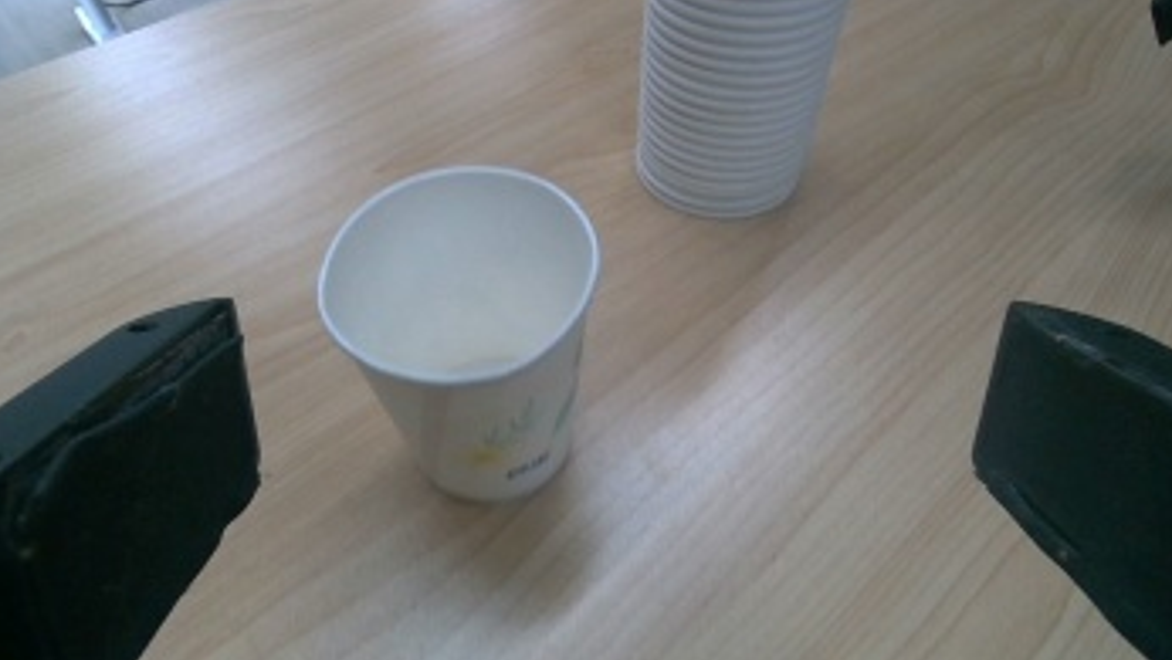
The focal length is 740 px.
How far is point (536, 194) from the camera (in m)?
0.205
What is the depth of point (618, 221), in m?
0.309
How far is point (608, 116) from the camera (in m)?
0.356
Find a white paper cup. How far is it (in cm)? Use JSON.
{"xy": [462, 258], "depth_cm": 22.5}
